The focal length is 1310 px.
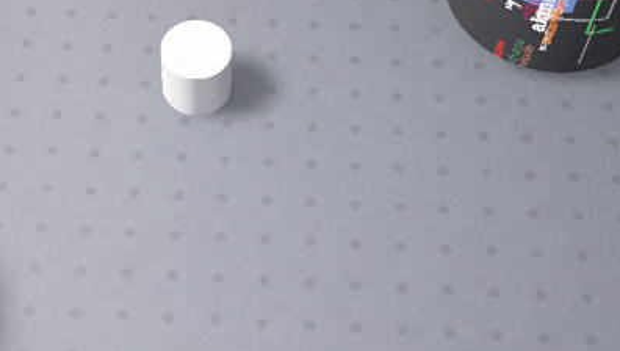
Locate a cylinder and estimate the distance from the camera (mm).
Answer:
(196, 68), 515 mm

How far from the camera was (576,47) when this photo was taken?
53.9cm

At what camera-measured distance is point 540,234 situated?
522 mm

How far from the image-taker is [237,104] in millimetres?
542

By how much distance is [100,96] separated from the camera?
0.540 m

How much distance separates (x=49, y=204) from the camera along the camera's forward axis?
51.3 centimetres
